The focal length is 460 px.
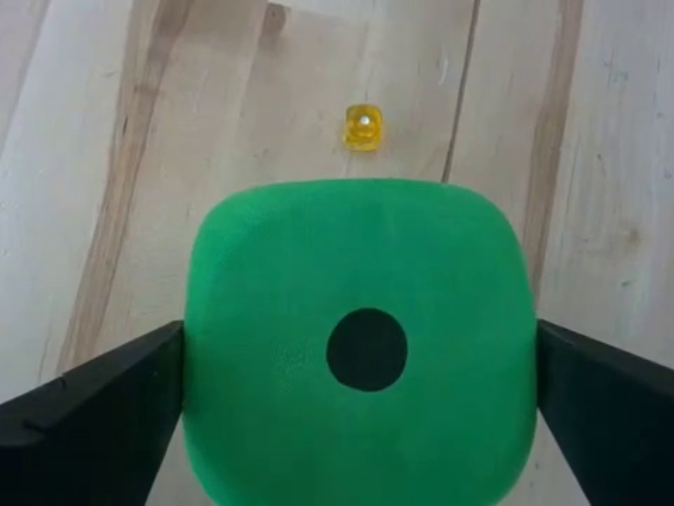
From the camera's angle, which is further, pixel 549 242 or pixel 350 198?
pixel 549 242

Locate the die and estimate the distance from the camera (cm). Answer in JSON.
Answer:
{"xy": [358, 350], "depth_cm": 9.8}

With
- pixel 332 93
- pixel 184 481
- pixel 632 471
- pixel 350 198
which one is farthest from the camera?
pixel 332 93

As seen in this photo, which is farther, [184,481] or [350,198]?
[184,481]

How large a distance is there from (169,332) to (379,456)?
0.052m

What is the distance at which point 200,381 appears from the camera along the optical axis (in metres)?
0.096

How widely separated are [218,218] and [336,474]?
62 mm

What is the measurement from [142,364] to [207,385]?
19 mm

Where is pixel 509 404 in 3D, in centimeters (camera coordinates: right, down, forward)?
(3.7, 3.2, 9.9)

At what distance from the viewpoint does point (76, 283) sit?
0.170 m

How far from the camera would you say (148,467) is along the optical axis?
0.084 meters

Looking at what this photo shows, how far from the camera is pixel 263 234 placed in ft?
0.329

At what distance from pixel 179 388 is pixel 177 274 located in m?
0.084

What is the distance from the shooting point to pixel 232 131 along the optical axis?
0.592ft

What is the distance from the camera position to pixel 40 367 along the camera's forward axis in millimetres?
165

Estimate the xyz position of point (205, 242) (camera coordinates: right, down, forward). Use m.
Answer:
(-0.030, -0.002, 0.103)

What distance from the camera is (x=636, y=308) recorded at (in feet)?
0.599

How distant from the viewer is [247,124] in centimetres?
18.1
